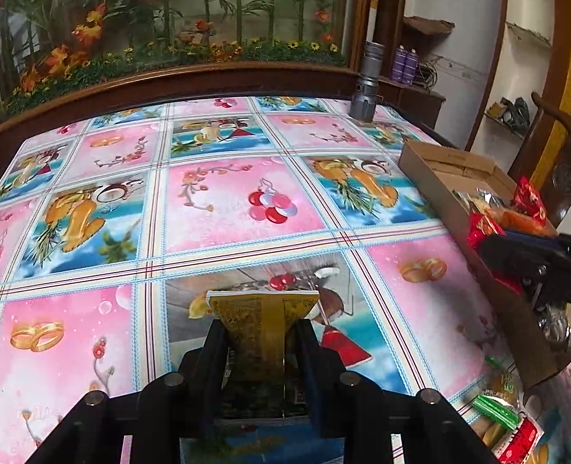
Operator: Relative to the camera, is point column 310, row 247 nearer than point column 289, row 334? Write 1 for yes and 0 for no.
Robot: 0
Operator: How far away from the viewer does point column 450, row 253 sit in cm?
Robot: Roughly 21.8 cm from the viewpoint.
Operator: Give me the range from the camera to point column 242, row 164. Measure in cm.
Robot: 28.0 cm, roughly.
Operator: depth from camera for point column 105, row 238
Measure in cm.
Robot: It's roughly 18.4 cm from the lens.
